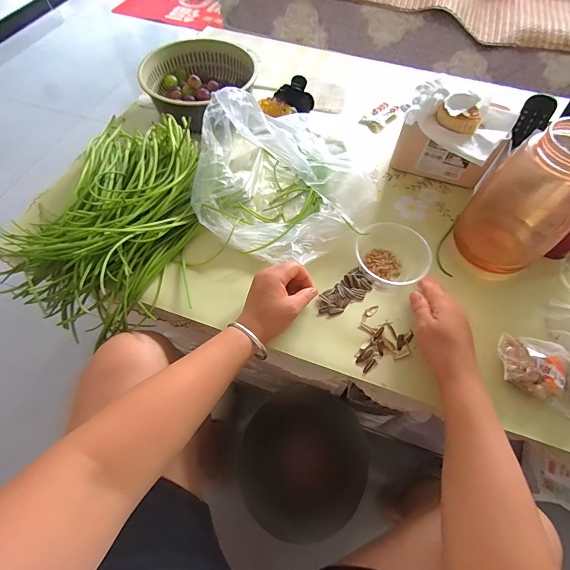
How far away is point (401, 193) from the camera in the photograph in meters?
0.60

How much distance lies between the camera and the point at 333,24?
112.1cm

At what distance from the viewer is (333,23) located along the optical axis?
1118 mm

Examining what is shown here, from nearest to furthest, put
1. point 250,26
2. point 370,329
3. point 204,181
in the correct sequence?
1. point 370,329
2. point 204,181
3. point 250,26

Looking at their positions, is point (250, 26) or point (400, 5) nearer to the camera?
point (400, 5)

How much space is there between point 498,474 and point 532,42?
1314mm

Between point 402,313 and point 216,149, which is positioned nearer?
point 402,313

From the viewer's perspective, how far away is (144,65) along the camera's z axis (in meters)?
0.67

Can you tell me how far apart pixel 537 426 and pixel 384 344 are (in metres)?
0.20

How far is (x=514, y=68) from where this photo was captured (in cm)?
107.8

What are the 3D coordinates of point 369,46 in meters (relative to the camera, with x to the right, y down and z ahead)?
(0.289, -0.813, 1.142)

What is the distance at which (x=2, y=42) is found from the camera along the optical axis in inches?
71.01

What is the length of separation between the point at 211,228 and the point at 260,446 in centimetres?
49.2

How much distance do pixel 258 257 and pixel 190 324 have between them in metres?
0.15

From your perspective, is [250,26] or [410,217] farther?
[250,26]

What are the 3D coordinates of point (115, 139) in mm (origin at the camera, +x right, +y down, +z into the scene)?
(-294, -252, 583)

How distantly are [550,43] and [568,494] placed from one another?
1244 millimetres

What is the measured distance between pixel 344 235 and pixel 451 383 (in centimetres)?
26.4

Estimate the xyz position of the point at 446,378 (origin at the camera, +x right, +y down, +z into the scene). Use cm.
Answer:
(18.2, 10.5, 37.9)

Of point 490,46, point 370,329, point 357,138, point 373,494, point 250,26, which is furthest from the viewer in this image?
point 250,26

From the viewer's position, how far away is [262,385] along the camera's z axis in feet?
2.37

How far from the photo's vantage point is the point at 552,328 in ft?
1.54

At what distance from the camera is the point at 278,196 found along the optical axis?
1.955 ft
